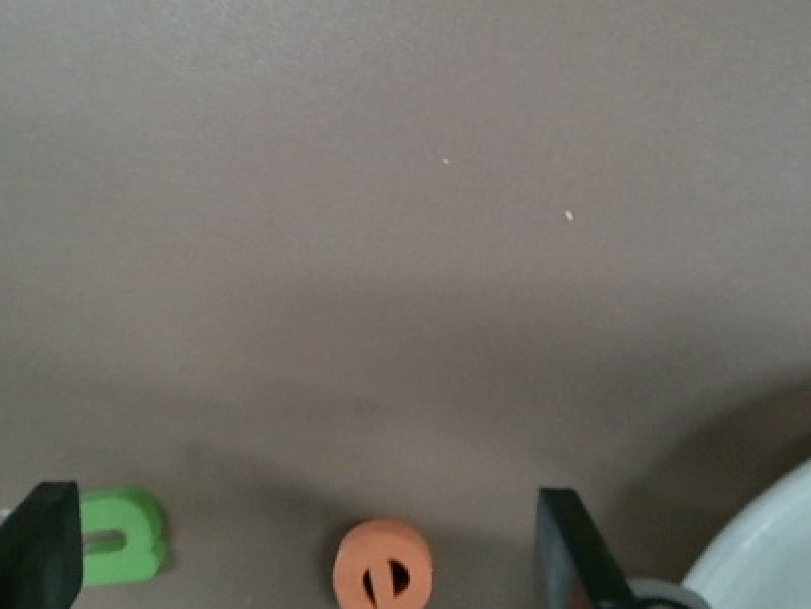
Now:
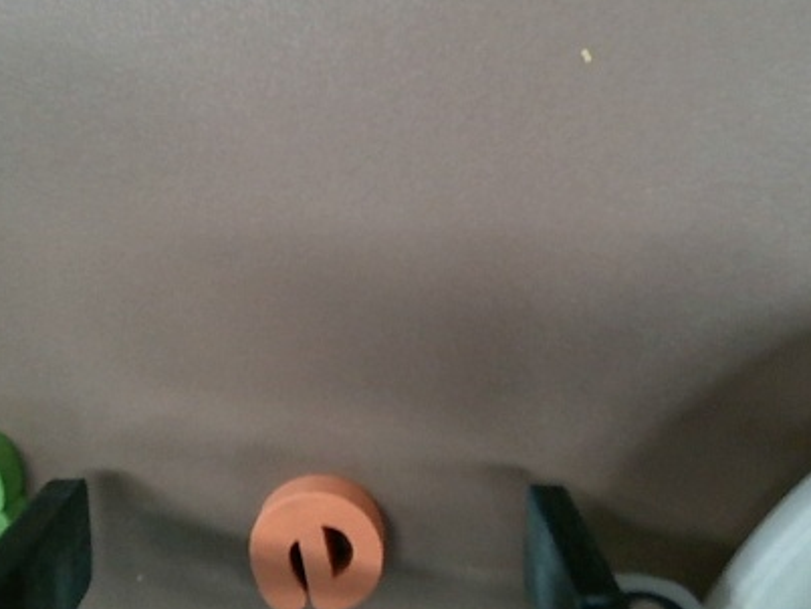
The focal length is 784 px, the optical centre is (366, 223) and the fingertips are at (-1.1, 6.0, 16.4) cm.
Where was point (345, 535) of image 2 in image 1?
[404, 565]
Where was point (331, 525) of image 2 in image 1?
[393, 557]
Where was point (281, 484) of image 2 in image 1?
[354, 526]
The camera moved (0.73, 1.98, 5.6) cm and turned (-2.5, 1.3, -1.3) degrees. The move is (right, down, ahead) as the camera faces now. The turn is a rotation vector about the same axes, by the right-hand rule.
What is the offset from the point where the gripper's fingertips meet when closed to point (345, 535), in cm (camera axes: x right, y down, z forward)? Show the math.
Same point in image 1: (404, 565)
Lens distortion: small
Corrected for the turn = (404, 565) rotated by (2.5, -1.3, 1.3) degrees = (378, 525)
Shift in x = 378 - 345 = 33 px
Pixels from centre = 378 - 366 = 12 px
Depth = (focal length * move right - pixels from centre * move ahead) / shift = (784 * 0.73 - 12 * 5.6) / 33 = (572.32 - 67.2) / 33 = 505.12 / 33 = 15.3 cm
Right of the camera = (x - centre x) * depth / focal length = (345 - 366) * 15.3 / 784 = -0.4 cm
Down from the camera = (y - centre y) * depth / focal length = (535 - 223) * 15.3 / 784 = 6.1 cm
From the fingertips = (right, down, depth) - fingertips = (-0.4, 6.1, 15.3) - (-1.1, 6.0, 16.4) = (0.7, 0.1, -1.1) cm
Is that point where the fingertips would close? yes
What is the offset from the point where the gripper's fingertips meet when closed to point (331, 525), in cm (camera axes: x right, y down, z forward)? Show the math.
Same point in image 1: (393, 557)
Lens distortion: small
Corrected for the turn = (393, 557) rotated by (2.5, -1.3, 1.3) degrees = (368, 517)
Shift in x = 368 - 331 = 37 px
Pixels from centre = 368 - 366 = 2 px
Depth = (focal length * move right - pixels from centre * move ahead) / shift = (784 * 0.73 - 2 * 5.6) / 37 = (572.32 - 11.2) / 37 = 561.12 / 37 = 15.2 cm
Right of the camera = (x - centre x) * depth / focal length = (331 - 366) * 15.2 / 784 = -0.7 cm
Down from the camera = (y - centre y) * depth / focal length = (525 - 223) * 15.2 / 784 = 5.9 cm
From the fingertips = (right, down, depth) - fingertips = (-0.7, 5.9, 15.2) - (-1.1, 6.0, 16.4) = (0.4, -0.1, -1.2) cm
Is that point where the fingertips would close? yes
